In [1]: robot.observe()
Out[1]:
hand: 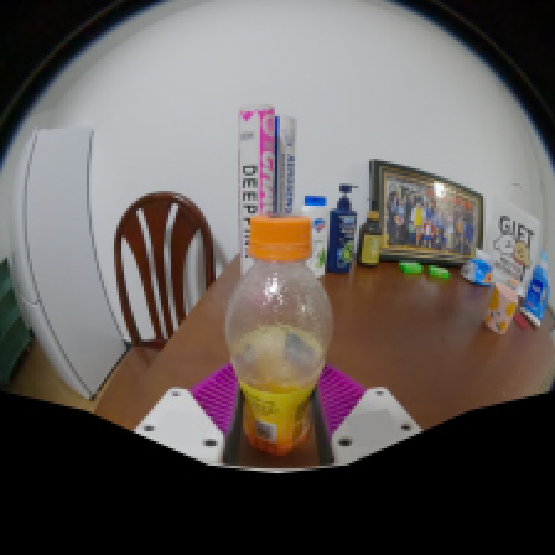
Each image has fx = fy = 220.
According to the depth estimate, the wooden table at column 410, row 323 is 36.5 centimeters from the camera.
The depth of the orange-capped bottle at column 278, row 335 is 9.6 centimeters.
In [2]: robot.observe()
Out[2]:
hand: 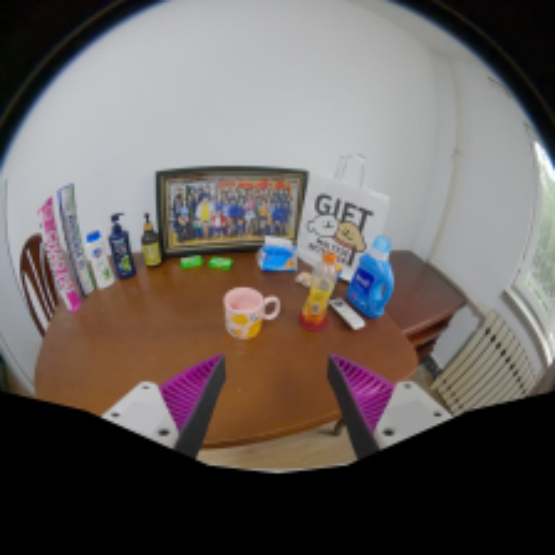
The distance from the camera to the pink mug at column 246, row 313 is 47.9 centimeters.
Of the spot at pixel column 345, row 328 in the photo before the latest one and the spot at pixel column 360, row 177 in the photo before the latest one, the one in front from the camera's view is the spot at pixel column 345, row 328 in the photo before the latest one.
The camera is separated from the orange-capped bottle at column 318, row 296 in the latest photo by 53.2 centimeters.
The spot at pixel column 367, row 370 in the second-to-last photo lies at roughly 27.0 centimeters from the camera.
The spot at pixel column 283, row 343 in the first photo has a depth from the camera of 9.7 centimeters.
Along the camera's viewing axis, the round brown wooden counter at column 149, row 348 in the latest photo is 45.1 centimeters out.
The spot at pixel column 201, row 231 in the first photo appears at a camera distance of 65.7 centimeters.
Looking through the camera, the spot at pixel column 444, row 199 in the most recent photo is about 106.3 centimeters away.
